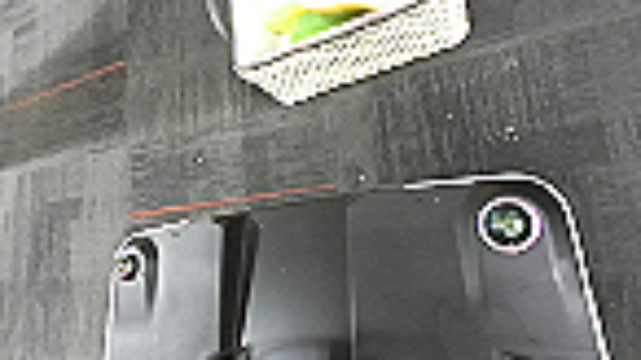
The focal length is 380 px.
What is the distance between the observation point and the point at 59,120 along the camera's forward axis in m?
1.19

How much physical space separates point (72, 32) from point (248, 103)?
78.3cm

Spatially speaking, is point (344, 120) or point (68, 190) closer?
point (344, 120)

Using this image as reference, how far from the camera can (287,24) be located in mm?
777

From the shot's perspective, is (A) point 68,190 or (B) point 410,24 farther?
(A) point 68,190

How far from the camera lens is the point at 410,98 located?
72.5cm

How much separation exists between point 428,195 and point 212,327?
0.33 metres

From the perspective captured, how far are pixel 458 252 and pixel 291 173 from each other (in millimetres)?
472

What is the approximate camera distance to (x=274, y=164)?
0.83 m

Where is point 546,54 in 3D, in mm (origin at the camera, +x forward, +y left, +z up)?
(638, -368, 204)

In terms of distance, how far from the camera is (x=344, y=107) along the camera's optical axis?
2.563ft

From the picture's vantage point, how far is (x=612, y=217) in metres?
0.58

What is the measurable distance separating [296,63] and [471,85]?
12.21 inches

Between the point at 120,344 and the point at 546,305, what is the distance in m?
0.57

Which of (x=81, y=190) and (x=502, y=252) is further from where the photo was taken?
(x=81, y=190)

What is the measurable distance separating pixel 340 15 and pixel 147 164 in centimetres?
63.2

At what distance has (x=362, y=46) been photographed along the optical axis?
650 mm

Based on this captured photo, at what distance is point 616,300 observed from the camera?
561mm

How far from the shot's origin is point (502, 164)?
2.120ft

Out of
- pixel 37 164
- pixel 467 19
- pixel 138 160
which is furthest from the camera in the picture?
pixel 37 164

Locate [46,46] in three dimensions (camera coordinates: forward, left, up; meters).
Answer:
(1.274, 0.941, 0.459)

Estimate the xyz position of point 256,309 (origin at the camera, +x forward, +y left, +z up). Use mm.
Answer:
(527, 89, -180)

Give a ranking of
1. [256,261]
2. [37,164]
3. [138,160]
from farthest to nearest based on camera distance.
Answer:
[37,164] → [138,160] → [256,261]
